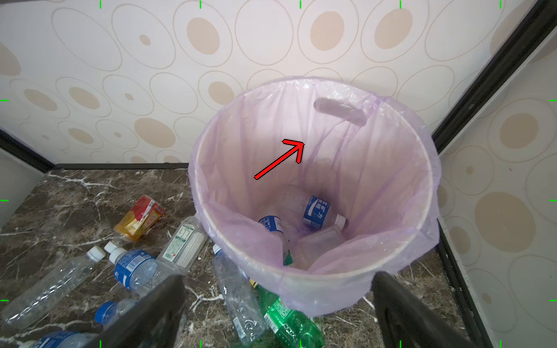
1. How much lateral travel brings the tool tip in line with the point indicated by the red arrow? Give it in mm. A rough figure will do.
Right by 51 millimetres
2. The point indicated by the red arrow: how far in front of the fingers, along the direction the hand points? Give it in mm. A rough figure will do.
Around 312 millimetres
